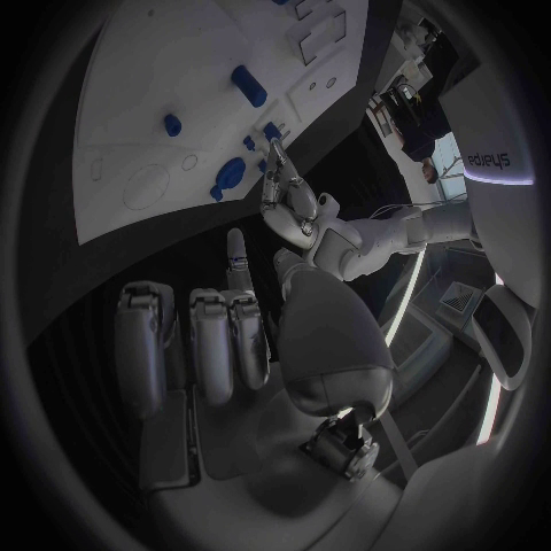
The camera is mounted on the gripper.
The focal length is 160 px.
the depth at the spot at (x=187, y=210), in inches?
10.2 in
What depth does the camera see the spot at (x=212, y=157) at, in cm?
19.4 cm
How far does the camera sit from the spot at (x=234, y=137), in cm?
18.9 cm
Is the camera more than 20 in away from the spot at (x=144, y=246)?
Nope
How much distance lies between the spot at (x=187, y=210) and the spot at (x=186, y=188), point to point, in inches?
2.4 in
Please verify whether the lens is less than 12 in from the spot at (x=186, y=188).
Yep
